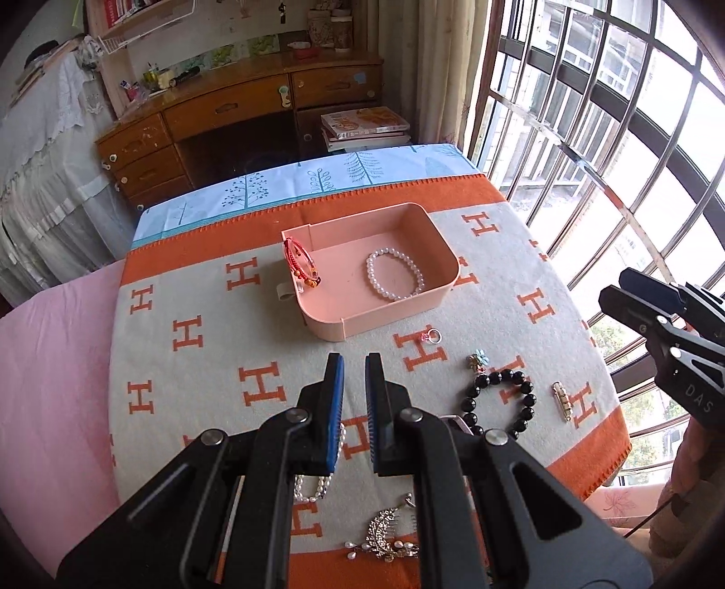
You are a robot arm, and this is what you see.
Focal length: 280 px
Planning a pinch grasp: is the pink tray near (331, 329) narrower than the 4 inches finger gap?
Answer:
No
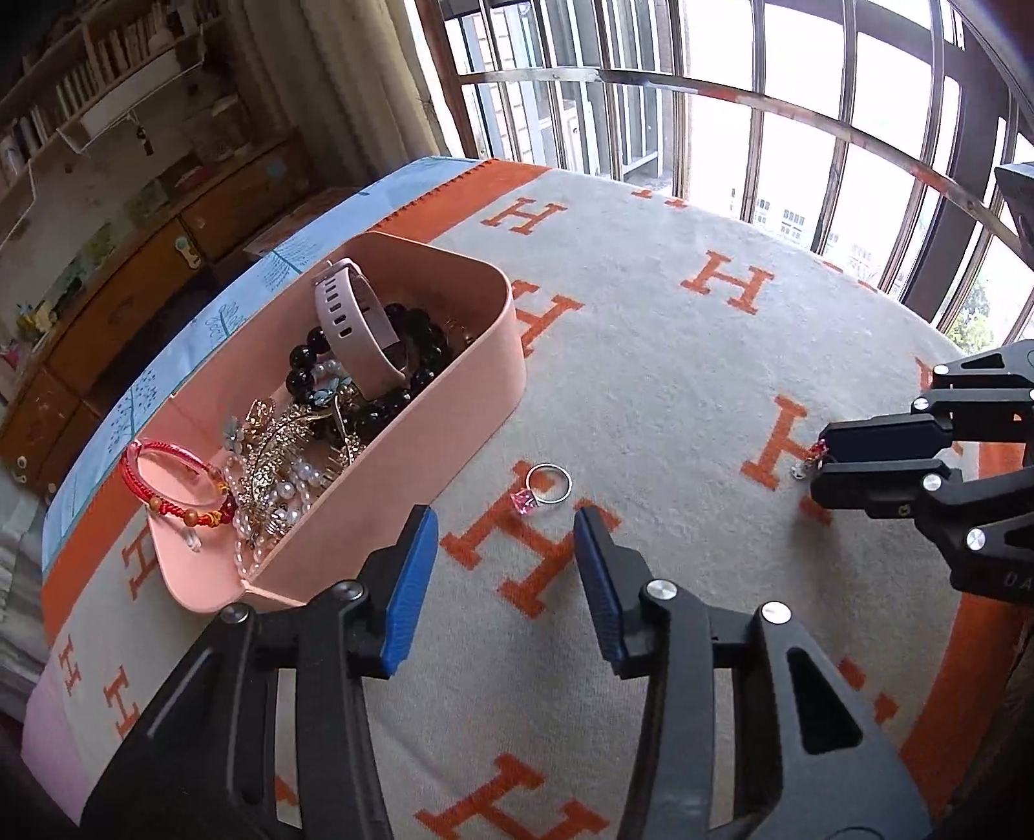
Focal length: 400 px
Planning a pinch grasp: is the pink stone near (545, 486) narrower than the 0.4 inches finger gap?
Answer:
No
